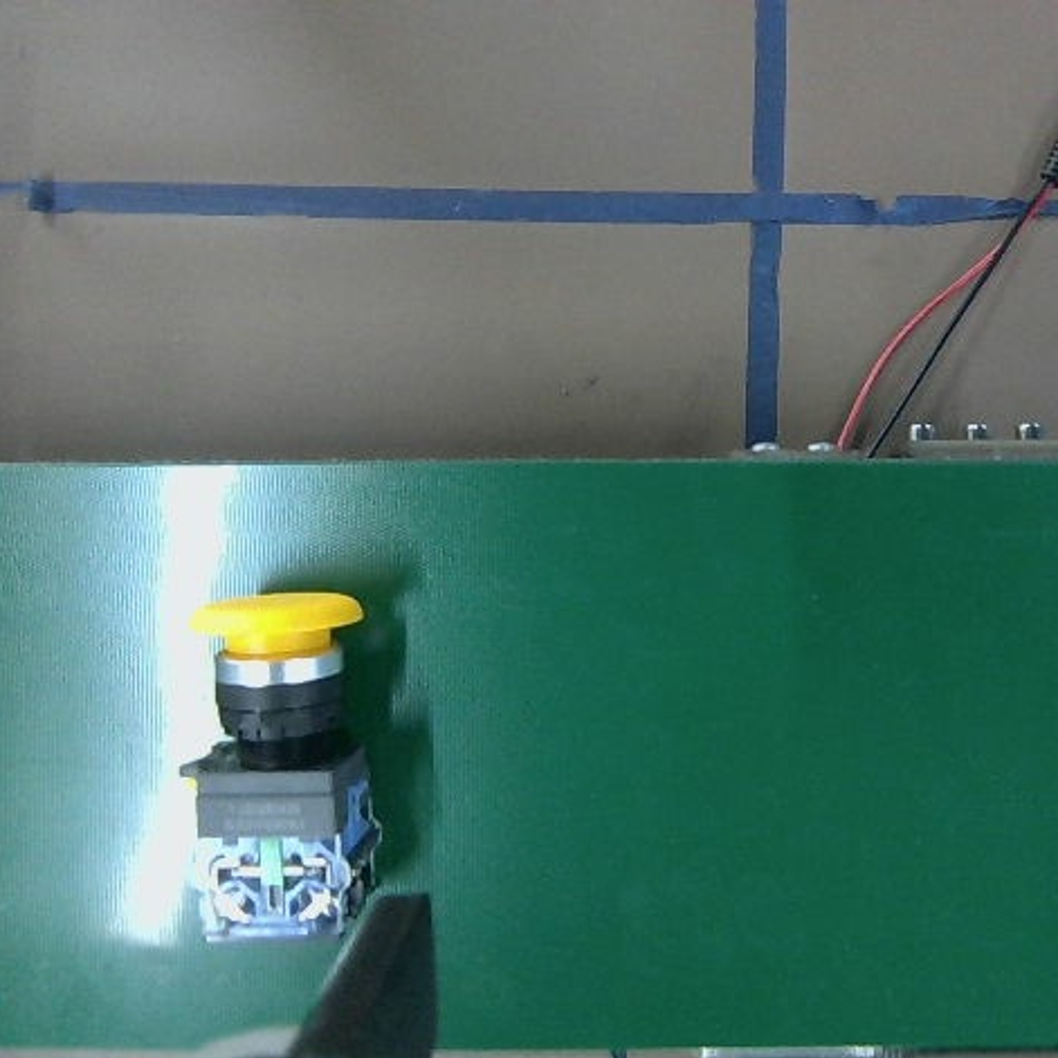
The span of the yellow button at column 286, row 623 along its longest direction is 3 cm.
